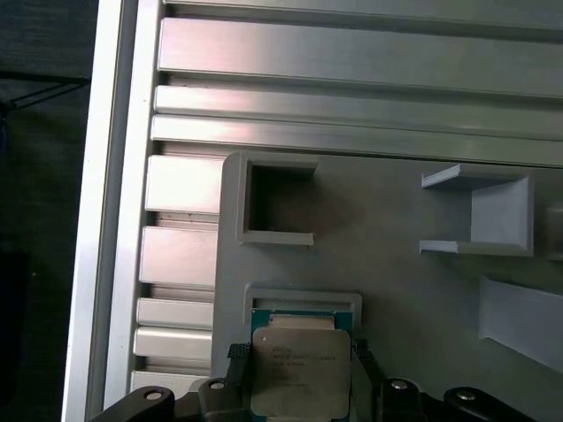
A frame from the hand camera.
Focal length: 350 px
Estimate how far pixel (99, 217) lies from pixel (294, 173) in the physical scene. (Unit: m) about 0.112 metres
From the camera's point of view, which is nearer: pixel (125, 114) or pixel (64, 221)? pixel (125, 114)
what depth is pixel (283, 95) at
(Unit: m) about 0.199 metres
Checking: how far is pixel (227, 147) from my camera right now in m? about 0.199 metres
